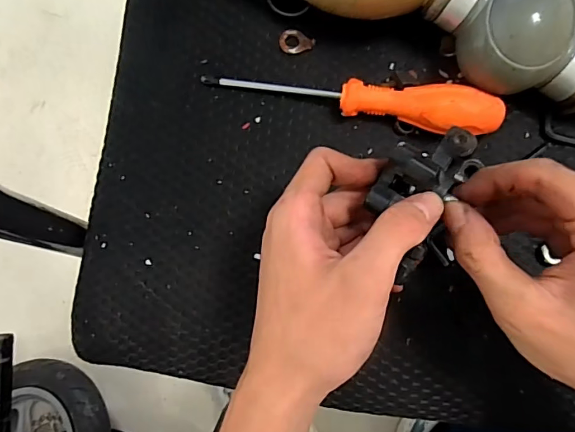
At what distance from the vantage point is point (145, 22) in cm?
32.3

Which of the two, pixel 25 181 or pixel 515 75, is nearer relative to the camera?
pixel 515 75

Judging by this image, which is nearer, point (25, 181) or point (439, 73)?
point (439, 73)

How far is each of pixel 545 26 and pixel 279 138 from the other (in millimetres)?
177

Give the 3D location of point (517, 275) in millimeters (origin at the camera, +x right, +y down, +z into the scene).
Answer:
(102, 26, 198)

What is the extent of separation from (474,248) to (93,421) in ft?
2.102

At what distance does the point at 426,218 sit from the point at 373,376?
0.142 meters

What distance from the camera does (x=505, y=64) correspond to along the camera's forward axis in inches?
10.62

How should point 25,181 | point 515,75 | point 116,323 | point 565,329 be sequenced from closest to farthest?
point 565,329
point 515,75
point 116,323
point 25,181

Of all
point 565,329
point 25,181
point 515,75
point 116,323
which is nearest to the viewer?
point 565,329

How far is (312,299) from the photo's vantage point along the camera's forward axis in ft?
0.624

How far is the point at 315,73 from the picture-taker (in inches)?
12.45

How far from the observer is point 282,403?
189mm

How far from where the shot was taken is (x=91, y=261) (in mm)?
314

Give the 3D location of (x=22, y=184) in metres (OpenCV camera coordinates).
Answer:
(-0.461, -0.054, 0.775)

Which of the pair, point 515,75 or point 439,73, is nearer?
point 515,75

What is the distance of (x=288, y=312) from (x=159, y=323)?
0.462 ft

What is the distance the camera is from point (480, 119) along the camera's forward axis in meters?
0.287

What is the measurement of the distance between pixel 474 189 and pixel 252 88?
0.169m

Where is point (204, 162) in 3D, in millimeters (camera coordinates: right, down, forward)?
(-57, -37, 307)

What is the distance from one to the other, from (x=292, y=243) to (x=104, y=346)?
0.604 ft

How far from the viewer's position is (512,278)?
7.76 inches

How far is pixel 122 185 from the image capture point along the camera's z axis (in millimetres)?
313
